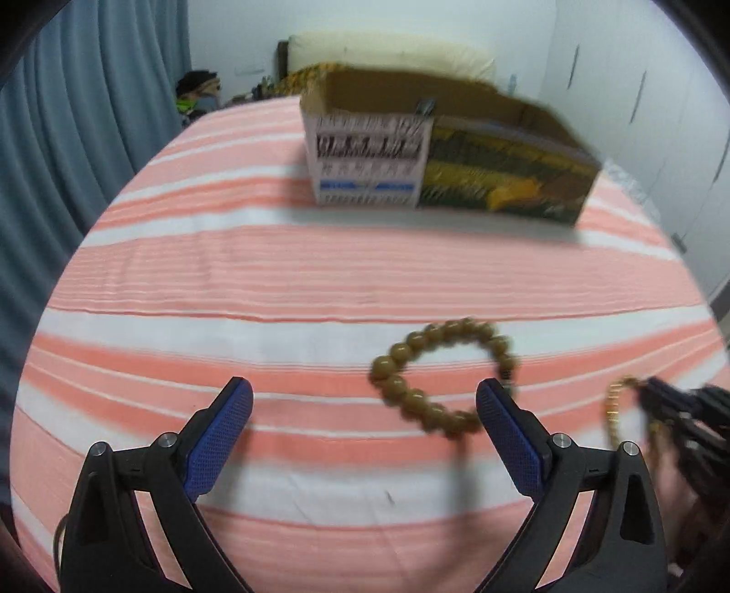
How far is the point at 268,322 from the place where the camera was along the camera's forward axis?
0.153 m

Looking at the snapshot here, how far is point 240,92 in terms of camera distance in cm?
173.7

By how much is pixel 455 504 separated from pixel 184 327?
176mm

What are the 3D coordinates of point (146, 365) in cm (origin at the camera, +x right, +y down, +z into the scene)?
(-13.0, 3.9, 13.0)

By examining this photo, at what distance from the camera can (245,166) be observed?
0.270 m

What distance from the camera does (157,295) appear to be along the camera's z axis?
16.2 centimetres

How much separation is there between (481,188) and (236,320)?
0.688ft

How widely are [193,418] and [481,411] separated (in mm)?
111

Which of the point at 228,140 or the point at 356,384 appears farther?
the point at 228,140

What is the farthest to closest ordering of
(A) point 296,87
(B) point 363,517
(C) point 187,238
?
1. (A) point 296,87
2. (C) point 187,238
3. (B) point 363,517

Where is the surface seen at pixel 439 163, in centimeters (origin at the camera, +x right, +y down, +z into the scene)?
(5.9, -10.6, 19.1)

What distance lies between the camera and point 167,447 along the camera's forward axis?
6.1cm

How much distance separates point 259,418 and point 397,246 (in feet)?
0.464

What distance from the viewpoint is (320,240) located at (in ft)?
0.644

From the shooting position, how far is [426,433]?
120 millimetres

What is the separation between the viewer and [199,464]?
63 millimetres

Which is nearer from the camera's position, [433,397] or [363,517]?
[363,517]
